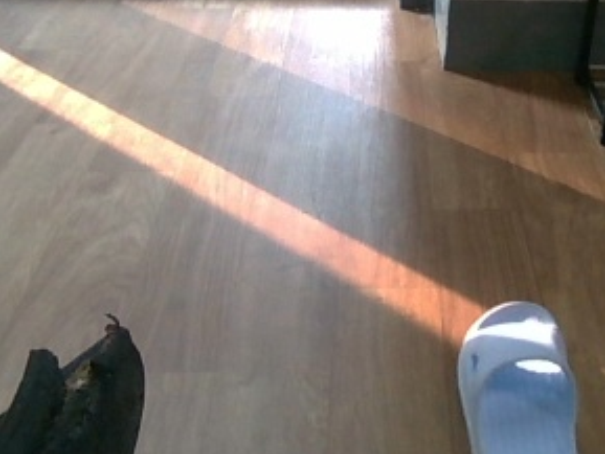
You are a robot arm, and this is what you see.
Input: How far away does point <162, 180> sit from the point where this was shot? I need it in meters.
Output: Around 1.02m.
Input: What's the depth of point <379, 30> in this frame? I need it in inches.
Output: About 54in from the camera.
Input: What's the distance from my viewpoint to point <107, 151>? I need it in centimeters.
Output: I'd say 109cm.
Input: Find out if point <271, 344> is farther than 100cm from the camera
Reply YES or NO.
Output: NO
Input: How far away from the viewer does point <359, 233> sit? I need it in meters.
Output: About 0.92m.
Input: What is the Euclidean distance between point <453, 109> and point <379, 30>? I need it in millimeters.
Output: Roughly 296mm.
